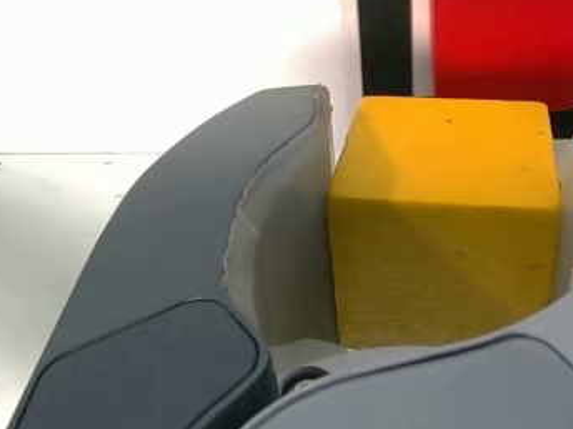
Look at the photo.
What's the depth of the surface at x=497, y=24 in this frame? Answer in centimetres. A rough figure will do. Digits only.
17

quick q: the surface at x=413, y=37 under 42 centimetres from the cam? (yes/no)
Yes.

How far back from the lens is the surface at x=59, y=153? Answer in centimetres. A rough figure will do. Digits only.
27

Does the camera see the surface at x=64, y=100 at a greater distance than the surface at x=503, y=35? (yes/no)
Yes.

